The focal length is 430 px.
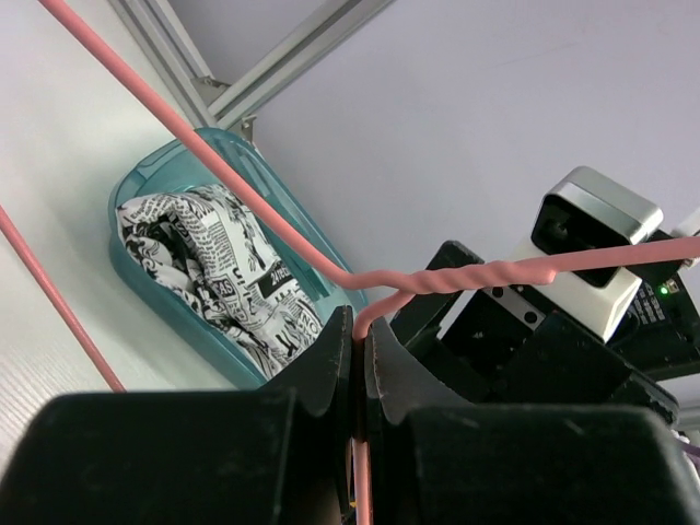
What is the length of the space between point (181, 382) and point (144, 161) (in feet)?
0.78

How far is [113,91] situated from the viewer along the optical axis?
0.52 m

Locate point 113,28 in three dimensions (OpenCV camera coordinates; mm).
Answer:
(-318, -307, 554)

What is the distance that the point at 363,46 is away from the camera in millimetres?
616

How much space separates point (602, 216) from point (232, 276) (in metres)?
0.34

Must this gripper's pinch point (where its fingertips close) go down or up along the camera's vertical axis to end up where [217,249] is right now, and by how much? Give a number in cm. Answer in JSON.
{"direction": "up", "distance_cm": 3.2}

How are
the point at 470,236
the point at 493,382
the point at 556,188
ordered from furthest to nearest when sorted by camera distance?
the point at 470,236 > the point at 493,382 > the point at 556,188

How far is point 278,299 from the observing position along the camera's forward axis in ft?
1.80

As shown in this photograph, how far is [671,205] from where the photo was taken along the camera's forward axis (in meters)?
0.56

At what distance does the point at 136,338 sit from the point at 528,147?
550 mm

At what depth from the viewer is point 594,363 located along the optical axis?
183 millimetres

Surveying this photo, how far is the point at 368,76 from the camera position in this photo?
63.2 cm

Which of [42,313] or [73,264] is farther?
[73,264]

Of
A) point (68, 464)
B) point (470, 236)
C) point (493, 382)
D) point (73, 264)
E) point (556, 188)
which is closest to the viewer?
point (68, 464)

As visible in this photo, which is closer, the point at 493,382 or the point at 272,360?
the point at 493,382

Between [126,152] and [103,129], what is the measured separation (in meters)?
0.03

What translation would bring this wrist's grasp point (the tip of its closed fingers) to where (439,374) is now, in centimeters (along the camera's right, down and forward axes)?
(4.1, 3.7, 6.7)

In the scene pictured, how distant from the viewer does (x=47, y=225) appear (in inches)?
16.18

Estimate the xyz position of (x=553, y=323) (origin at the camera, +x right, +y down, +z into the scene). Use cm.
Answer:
(9.0, 2.7, 19.2)

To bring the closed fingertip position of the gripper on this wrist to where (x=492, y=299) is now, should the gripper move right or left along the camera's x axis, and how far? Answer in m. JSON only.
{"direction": "right", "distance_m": 0.069}

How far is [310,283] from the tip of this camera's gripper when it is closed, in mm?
508

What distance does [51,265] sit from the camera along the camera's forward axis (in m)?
0.40

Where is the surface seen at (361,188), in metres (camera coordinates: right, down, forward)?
(0.010, -0.125, 0.720)

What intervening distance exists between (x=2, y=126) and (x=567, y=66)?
632 millimetres

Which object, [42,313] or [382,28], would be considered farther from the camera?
[382,28]

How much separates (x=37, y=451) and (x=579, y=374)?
0.20 m

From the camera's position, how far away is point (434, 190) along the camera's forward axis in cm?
67.2
